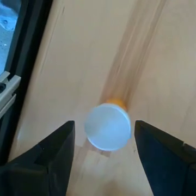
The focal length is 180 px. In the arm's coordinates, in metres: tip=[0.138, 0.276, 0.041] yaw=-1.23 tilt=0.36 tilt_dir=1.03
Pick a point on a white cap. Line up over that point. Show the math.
White cap: pixel (107, 126)
Going straight down, the gripper lands at: (109, 126)
Error right in the image ~ 0.001 m
Error up in the image ~ 0.002 m
Image right, in the arm's axes = (cos(yaw), sin(yaw)) = (cos(-1.23), sin(-1.23)) = (0.334, -0.942)
Image up, in the arm's axes = (-sin(yaw), cos(yaw)) = (0.942, 0.334)
Move = error right * image right + error up * image up = 0.001 * (0.334, -0.942) + 0.002 * (0.942, 0.334) = (0.002, 0.000) m
Goal = tip + move = (0.138, 0.276) + (0.002, 0.000) = (0.140, 0.276) m
Length of the move = sqrt(0.002**2 + 0.000**2) = 0.002 m
Lined up before moving (within 0.02 m)? 0.002 < 0.02, so yes
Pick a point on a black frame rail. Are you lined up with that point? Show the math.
Black frame rail: pixel (26, 60)
Going straight down, the gripper lands at: (109, 126)
Error right in the image ~ -0.086 m
Error up in the image ~ 0.048 m
Image right, in the arm's axes = (cos(yaw), sin(yaw)) = (cos(-1.23), sin(-1.23)) = (0.334, -0.942)
Image up, in the arm's axes = (-sin(yaw), cos(yaw)) = (0.942, 0.334)
Move = error right * image right + error up * image up = -0.086 * (0.334, -0.942) + 0.048 * (0.942, 0.334) = (0.016, 0.097) m
Goal = tip + move = (0.138, 0.276) + (0.016, 0.097) = (0.154, 0.373) m
Length of the move = sqrt(0.016**2 + 0.097**2) = 0.098 m
Lined up (within 0.02 m)? 0.098 >= 0.02, so no
